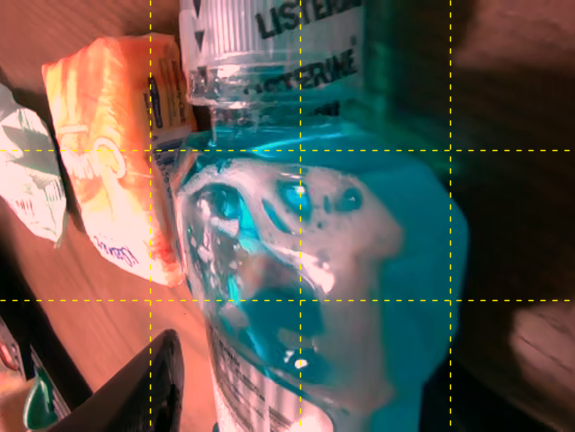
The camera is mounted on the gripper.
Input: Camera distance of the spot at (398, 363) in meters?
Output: 0.062
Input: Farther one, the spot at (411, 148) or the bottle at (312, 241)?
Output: spot at (411, 148)
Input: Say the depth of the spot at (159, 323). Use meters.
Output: 0.191
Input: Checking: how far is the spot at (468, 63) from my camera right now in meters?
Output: 0.071
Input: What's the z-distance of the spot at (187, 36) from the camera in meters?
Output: 0.078
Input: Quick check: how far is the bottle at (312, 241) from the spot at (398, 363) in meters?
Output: 0.024
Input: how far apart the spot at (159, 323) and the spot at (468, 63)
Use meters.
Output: 0.173
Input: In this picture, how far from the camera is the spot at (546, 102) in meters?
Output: 0.065
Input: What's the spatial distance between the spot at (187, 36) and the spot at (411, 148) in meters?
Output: 0.052
